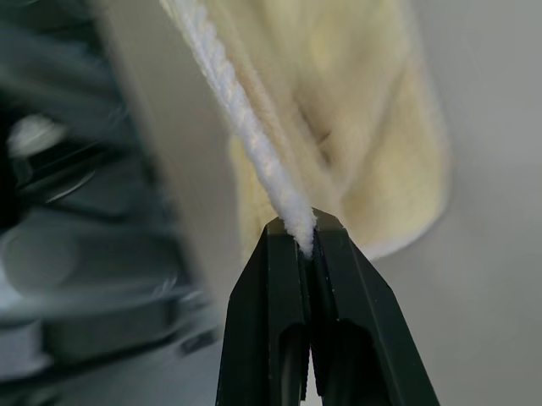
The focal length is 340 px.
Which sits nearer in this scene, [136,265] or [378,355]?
[378,355]

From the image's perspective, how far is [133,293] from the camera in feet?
1.185

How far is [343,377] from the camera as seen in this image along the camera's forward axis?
2.48 inches

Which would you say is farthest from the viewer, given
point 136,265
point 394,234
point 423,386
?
point 136,265

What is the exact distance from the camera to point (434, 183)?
16.8 centimetres

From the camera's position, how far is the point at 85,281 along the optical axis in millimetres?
319

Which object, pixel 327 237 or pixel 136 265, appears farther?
pixel 136 265

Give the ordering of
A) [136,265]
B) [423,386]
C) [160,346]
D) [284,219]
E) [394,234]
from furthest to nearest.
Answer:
[160,346] → [136,265] → [394,234] → [284,219] → [423,386]

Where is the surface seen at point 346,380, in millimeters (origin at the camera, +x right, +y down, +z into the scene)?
(15, 34, 63)

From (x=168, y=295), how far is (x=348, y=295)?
39.4 cm

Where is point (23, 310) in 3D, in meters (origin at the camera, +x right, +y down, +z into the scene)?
(-0.212, 0.094, 0.286)

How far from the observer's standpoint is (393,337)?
5.9 centimetres

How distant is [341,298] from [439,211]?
13.2cm

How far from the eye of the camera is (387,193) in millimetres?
159

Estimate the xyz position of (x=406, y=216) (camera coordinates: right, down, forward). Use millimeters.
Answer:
(67, 7, 161)

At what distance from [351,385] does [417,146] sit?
13.5cm

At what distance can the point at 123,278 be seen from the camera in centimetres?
35.1

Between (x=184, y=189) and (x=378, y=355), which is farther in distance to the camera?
(x=184, y=189)

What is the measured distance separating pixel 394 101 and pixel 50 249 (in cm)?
31.3

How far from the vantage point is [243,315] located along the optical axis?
0.062m

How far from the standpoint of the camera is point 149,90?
0.641 feet

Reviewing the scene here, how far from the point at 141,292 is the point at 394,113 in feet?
1.057

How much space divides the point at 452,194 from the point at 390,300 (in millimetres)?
135
